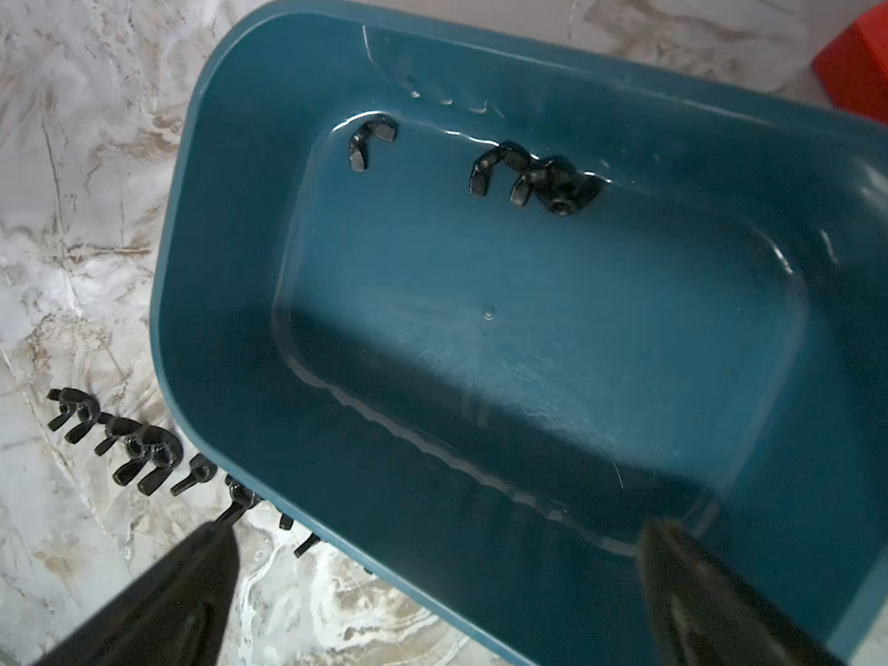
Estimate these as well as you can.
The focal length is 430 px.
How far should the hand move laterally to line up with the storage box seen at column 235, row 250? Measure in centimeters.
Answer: 9.8 cm left
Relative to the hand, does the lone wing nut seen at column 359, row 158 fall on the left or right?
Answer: left
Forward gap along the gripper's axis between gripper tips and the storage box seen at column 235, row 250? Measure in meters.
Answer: approximately 0.126 m
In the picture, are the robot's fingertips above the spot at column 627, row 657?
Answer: yes
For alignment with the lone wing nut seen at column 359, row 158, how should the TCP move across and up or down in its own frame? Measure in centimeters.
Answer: 4.0 cm left, 5.2 cm up
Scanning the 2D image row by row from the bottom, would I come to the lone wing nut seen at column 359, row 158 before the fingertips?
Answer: no
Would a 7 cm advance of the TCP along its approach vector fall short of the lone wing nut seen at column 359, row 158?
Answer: yes
